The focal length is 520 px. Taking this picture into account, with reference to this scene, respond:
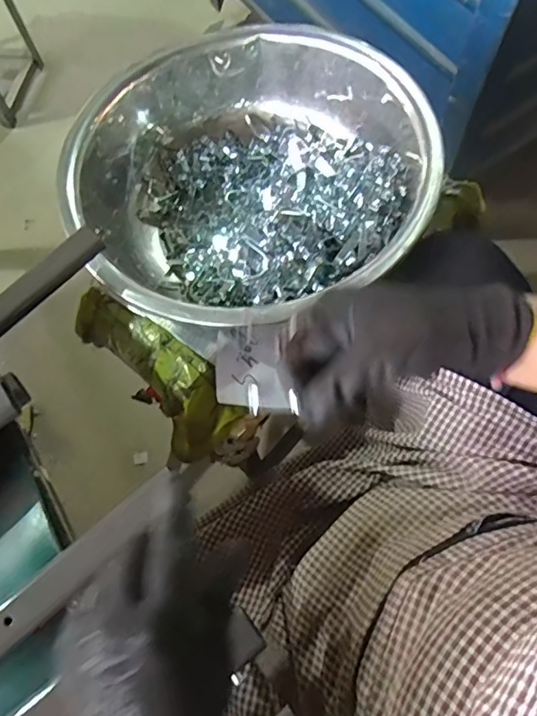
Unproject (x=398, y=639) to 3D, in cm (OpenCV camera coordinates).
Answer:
(8.8, 19.0, 35.5)

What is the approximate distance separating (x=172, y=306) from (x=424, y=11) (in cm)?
79.1

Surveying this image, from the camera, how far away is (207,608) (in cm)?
26.6

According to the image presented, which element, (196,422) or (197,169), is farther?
(197,169)

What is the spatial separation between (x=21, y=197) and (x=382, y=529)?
1.395 m

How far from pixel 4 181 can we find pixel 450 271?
139.7 cm

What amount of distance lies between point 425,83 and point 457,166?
0.349 metres

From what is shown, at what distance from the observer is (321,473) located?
0.549 m

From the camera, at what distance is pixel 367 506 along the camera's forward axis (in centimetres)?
50.6

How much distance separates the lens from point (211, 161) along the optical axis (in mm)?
637

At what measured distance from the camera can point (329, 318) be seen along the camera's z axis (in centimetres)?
32.2

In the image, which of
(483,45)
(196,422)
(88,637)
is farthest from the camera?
(483,45)

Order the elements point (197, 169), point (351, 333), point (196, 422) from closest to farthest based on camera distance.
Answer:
1. point (351, 333)
2. point (196, 422)
3. point (197, 169)

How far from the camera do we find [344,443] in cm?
63.1

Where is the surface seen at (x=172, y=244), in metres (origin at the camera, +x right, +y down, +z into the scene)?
(-0.114, -0.134, 0.617)

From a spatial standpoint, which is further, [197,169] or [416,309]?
[197,169]

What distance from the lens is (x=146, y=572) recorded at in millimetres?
252

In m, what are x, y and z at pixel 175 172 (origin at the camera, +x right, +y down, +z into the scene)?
(-0.117, -0.233, 0.659)

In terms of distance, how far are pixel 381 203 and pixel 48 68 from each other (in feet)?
5.201

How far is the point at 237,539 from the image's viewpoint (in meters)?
0.560

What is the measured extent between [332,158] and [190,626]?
46.5 centimetres

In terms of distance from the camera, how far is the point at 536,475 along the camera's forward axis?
42.3 centimetres

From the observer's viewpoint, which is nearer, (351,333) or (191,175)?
(351,333)
